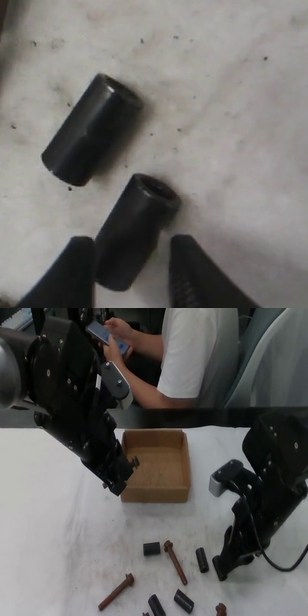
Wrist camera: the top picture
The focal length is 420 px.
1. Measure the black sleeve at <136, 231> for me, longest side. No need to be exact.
Roughly 4 cm at its longest.
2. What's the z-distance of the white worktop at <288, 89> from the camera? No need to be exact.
Depth: 12 cm.
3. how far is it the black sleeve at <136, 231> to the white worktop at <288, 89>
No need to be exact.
Close to 6 cm.
